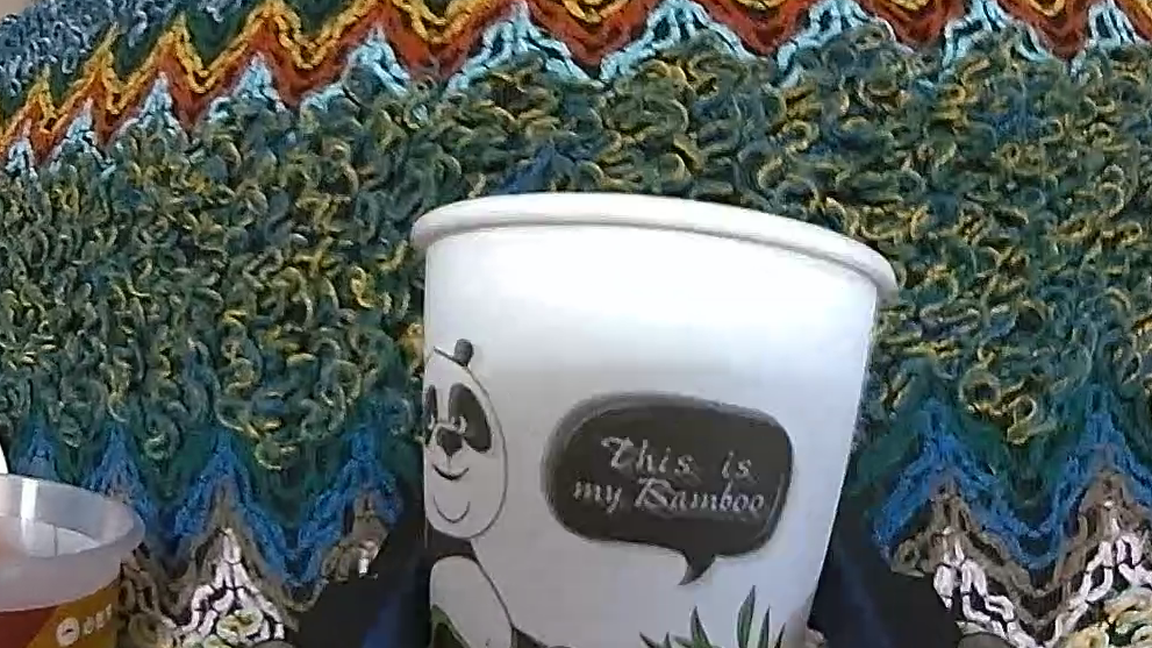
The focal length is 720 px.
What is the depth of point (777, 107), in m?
0.151
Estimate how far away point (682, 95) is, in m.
0.155
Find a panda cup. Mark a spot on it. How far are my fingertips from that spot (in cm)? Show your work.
Where the fingertips would meet: pixel (636, 525), depth ~ 12.9 cm
Panda cup: pixel (632, 519), depth ~ 7.7 cm
Forward = object depth - fingertip depth = 7.7 - 12.9 = -5.2 cm
Right of the fingertips ~ -0.1 cm
Down from the fingertips ~ -1.5 cm
Total distance = sqrt(forward**2 + right**2 + down**2) = sqrt((-5.2)**2 + (-0.1)**2 + (-1.5)**2) = 5.4 cm
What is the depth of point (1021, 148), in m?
0.143
